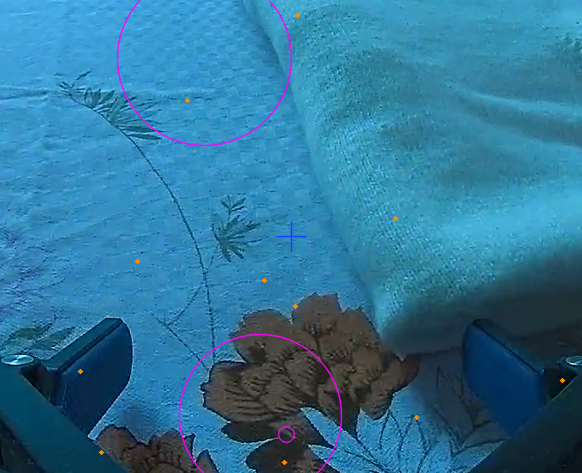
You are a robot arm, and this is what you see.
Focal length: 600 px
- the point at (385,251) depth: 17.0 centimeters
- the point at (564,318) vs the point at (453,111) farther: the point at (453,111)
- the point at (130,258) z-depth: 18.7 centimeters
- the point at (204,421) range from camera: 15.2 centimeters
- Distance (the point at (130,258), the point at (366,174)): 7.9 centimeters
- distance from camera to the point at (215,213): 20.5 centimeters
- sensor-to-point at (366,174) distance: 18.5 centimeters
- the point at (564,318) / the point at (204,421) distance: 10.7 centimeters
